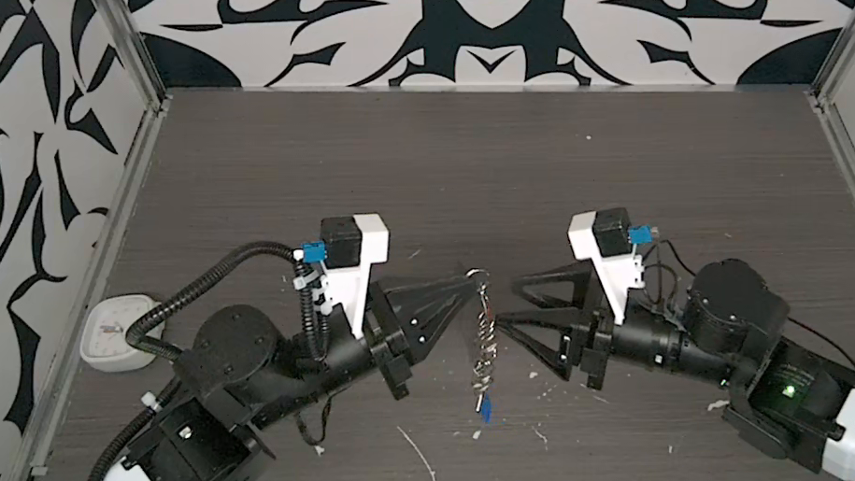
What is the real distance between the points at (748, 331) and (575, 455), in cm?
40.2
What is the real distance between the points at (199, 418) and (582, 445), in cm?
49.0
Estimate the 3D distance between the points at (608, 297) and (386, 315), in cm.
18.3
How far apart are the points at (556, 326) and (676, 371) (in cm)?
10.9
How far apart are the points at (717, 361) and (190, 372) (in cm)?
40.3
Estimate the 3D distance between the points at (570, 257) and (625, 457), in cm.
39.2
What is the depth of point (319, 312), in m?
0.55
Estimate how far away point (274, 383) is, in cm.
51.1
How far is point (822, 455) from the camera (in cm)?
52.9
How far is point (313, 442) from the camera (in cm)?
58.7
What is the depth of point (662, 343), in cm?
58.6
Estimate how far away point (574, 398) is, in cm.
89.0
